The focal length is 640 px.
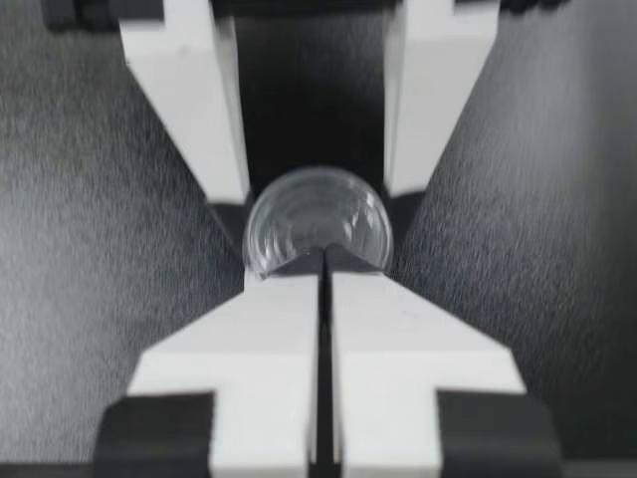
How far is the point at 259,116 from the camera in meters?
0.239

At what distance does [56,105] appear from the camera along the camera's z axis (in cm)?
23.8

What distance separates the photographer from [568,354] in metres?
0.217

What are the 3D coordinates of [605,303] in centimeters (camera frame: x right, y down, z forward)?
(10.2, 1.9, 22.3)

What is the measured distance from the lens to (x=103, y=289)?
8.64 inches

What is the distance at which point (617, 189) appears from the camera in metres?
0.234

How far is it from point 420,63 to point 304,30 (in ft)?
0.350

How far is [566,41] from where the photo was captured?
0.250 m

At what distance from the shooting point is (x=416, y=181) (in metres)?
0.182

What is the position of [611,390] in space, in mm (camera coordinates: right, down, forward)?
(100, 48, 215)

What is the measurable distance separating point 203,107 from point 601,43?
0.173 metres

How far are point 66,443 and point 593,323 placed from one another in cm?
18.2

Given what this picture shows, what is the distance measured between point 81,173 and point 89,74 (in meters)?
0.041

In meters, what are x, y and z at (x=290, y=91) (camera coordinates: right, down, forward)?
(-0.010, -0.060, 0.242)

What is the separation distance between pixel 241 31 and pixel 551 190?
0.133m

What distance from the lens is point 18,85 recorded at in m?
0.240

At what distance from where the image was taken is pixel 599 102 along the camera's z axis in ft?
0.798

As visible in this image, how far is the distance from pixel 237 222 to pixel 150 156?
6.3 cm
